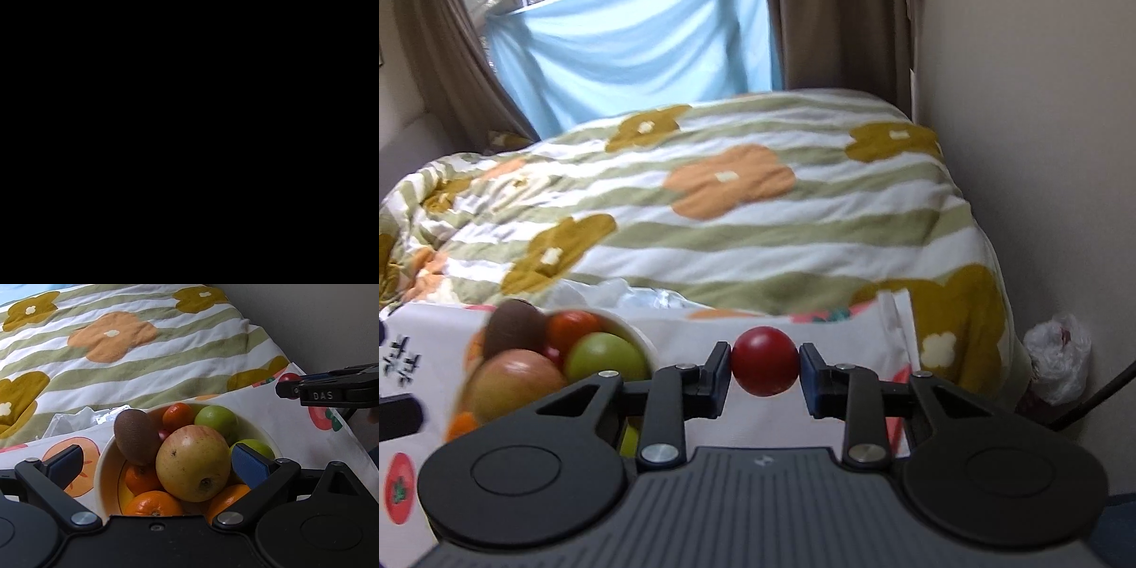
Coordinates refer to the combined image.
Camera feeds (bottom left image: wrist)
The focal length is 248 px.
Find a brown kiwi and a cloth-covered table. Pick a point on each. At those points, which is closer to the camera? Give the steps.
Brown kiwi: at (136, 437), depth ≈ 24.1 cm
Cloth-covered table: at (327, 446), depth ≈ 27.1 cm
Depths: 24.1 < 27.1
Closer to the camera: brown kiwi
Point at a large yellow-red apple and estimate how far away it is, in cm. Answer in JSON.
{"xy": [192, 463], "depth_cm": 20.0}
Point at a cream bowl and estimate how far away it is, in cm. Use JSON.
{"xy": [103, 470], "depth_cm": 24.4}
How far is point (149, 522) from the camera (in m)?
0.06
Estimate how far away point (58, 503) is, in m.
0.07
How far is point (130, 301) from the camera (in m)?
0.93
